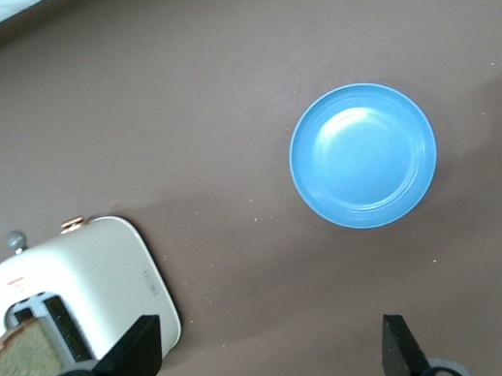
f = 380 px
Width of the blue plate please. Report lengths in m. Roughly 0.201 meters.
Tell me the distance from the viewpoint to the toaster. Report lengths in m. Roughly 0.437 meters.
